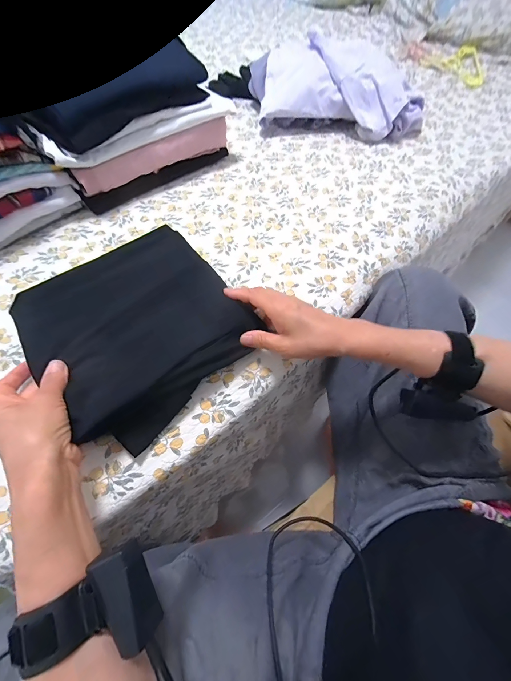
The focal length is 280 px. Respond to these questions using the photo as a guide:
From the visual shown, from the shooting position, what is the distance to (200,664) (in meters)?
0.258

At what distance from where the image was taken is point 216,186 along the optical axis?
0.533m

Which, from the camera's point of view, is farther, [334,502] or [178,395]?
[334,502]

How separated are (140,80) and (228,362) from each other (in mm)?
470

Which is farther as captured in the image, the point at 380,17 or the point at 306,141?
the point at 380,17

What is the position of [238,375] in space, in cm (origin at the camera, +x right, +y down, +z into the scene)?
(-2.1, 4.5, 35.3)

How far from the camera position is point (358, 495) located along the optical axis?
1.374 feet

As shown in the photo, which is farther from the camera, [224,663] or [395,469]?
[395,469]

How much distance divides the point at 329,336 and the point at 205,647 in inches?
13.01

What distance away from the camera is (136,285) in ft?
1.201

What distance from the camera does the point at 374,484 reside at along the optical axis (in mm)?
414

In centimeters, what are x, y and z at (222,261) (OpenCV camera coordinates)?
(-5.2, -12.6, 44.2)

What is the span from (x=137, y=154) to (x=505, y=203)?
1.237 meters

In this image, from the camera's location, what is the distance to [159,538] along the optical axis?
0.380 m

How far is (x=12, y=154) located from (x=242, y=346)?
0.423 meters

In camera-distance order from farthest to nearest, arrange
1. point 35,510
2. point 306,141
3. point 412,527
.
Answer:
point 306,141 → point 412,527 → point 35,510

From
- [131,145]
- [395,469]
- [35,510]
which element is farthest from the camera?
[131,145]

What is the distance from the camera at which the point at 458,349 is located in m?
0.280

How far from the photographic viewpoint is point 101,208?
1.590 feet

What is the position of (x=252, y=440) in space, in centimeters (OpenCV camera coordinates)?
(-0.6, 16.4, 45.5)

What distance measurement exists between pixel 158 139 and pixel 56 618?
594mm

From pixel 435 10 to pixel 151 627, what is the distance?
1.544 m

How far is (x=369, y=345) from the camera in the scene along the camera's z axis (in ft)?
0.958
